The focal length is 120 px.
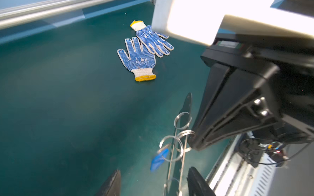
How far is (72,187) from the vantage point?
0.237 meters

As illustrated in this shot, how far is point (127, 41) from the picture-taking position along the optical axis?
497 millimetres

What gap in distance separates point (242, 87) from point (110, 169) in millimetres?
300

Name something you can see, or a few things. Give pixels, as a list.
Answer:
- keyring (159, 160)

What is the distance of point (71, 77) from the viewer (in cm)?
37.2

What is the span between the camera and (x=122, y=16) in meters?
0.586

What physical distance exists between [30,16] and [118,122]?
0.402m

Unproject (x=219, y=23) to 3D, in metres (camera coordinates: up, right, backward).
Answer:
(0.032, 0.029, -0.059)

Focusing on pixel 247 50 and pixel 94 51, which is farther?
pixel 94 51

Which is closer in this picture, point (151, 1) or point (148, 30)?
point (148, 30)

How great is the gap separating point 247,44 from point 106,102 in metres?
0.342

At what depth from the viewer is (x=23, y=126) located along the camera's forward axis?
27.7 cm

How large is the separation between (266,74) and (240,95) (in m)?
0.018

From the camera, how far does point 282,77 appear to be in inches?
3.30

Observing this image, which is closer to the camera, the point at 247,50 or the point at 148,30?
the point at 247,50

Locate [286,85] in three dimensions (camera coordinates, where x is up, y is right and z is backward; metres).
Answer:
(0.008, 0.089, -0.087)

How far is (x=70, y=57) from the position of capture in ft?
1.338

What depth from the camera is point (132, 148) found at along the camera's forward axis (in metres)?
0.301
